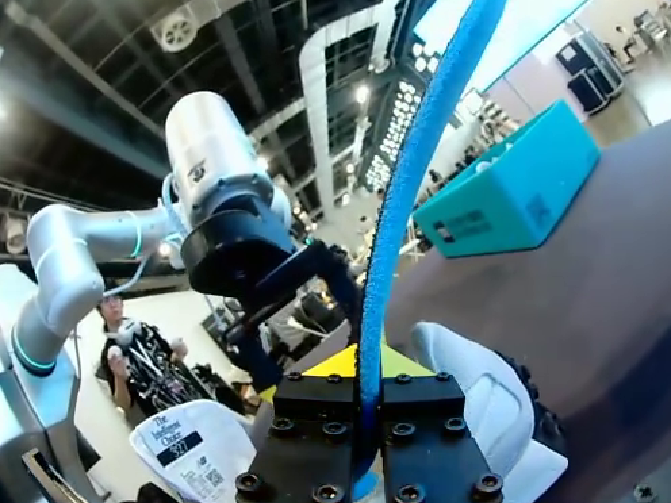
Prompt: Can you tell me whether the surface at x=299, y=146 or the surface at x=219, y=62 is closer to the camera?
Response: the surface at x=219, y=62

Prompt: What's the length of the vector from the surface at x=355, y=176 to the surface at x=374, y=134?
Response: roughly 1.24 m

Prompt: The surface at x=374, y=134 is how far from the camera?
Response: roughly 6.98 m

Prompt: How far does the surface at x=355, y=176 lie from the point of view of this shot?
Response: roughly 7.17 m

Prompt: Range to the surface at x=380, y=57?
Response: roughly 5.54 m

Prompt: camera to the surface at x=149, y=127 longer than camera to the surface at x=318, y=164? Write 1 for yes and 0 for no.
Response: 0

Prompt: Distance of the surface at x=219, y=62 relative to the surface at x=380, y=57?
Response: roughly 3.67 m

